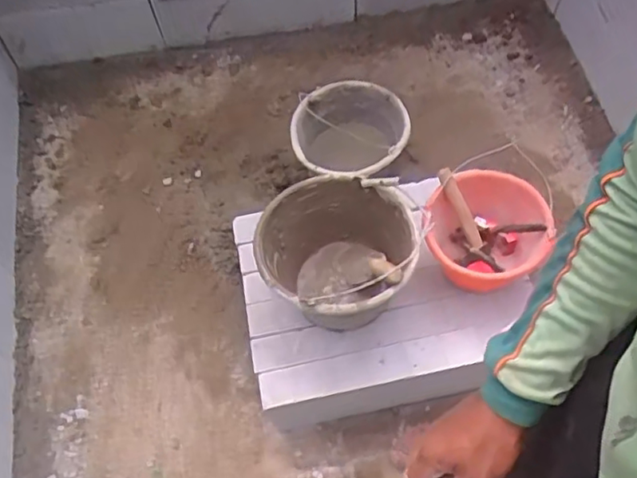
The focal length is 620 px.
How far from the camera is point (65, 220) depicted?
1615 mm

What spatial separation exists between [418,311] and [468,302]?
10.2 cm

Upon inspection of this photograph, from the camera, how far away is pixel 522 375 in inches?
20.40

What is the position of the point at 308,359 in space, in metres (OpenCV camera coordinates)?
(-0.019, 0.237, 1.207)

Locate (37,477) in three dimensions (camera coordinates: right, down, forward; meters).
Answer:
(-0.589, 0.502, 1.310)

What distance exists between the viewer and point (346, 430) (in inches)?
51.44

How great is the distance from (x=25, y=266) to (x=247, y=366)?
60.8cm

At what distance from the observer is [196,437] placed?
4.405ft

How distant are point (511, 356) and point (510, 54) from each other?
1.582 meters

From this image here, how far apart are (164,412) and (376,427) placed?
1.533ft

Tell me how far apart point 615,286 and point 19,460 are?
1294 mm

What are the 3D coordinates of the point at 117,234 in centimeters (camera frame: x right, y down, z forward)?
(-51.1, -1.2, 158.7)

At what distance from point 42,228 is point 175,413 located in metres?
0.610

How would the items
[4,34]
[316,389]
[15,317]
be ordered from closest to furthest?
[316,389] < [15,317] < [4,34]

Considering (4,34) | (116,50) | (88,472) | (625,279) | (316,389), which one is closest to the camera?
(625,279)

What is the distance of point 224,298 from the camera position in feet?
4.979

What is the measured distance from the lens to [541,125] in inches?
67.96

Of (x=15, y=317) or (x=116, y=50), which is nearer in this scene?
(x=15, y=317)

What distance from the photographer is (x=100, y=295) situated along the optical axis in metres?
1.497

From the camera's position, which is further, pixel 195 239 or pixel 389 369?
pixel 195 239

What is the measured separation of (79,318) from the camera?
4.816 ft

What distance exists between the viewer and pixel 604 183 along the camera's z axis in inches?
18.60

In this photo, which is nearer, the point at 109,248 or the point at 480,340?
the point at 480,340
